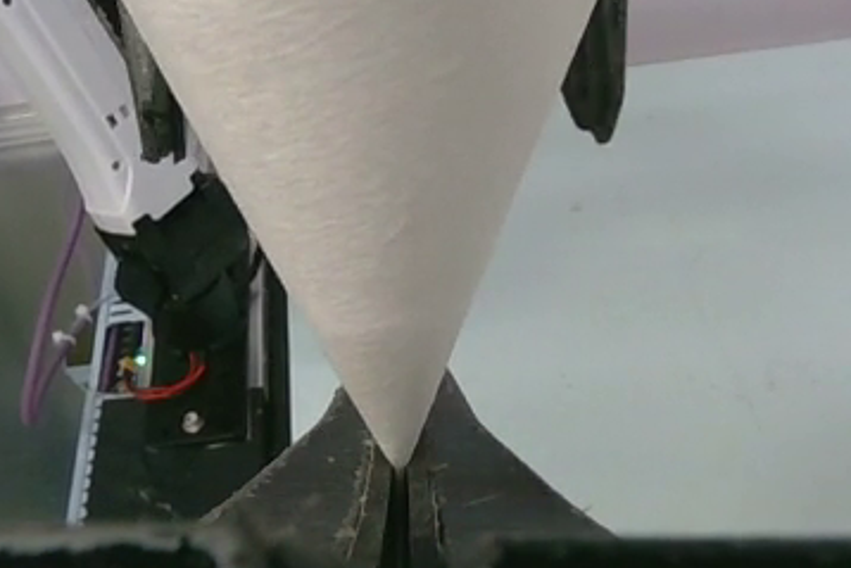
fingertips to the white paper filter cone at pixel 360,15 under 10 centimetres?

yep

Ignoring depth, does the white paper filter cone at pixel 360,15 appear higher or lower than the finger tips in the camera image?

higher

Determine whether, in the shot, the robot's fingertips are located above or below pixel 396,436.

above

